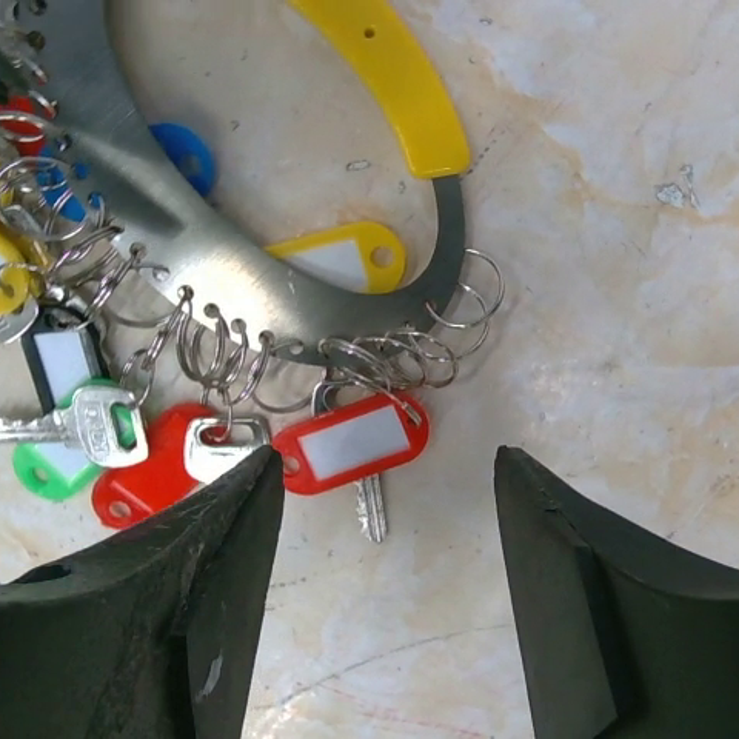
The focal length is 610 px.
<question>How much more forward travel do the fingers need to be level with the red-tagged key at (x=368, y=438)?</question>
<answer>Something like 1.9 centimetres.</answer>
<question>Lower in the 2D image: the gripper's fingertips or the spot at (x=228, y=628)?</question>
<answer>In the 2D image, the spot at (x=228, y=628) appears lower than the gripper's fingertips.</answer>
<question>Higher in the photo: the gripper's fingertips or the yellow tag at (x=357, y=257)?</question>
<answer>In the photo, the yellow tag at (x=357, y=257) appears higher than the gripper's fingertips.</answer>
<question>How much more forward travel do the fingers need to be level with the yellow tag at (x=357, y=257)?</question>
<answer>Something like 5.2 centimetres.</answer>
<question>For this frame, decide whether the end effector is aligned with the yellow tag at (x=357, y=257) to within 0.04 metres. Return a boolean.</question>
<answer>True</answer>
